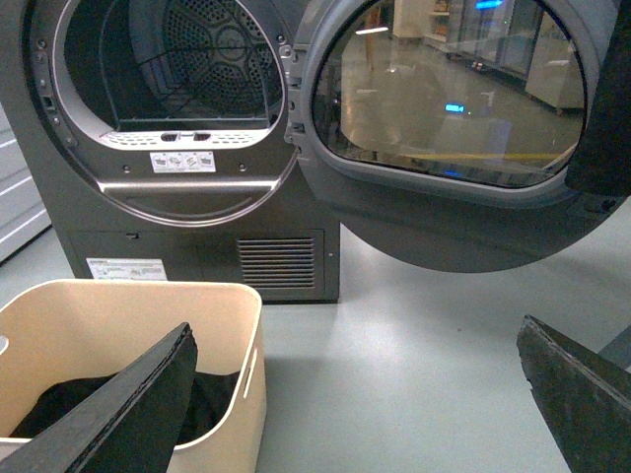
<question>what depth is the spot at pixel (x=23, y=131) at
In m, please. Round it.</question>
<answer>about 0.68 m</answer>
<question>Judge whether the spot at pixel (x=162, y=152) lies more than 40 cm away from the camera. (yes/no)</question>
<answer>yes</answer>
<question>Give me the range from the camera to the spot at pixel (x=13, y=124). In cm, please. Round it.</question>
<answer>about 68 cm</answer>
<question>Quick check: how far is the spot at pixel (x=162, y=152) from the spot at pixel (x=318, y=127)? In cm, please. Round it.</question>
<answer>about 33 cm</answer>
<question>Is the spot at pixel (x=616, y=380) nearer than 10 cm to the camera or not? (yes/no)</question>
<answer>yes</answer>
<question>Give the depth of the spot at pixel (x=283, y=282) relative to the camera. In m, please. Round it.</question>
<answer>about 0.85 m</answer>
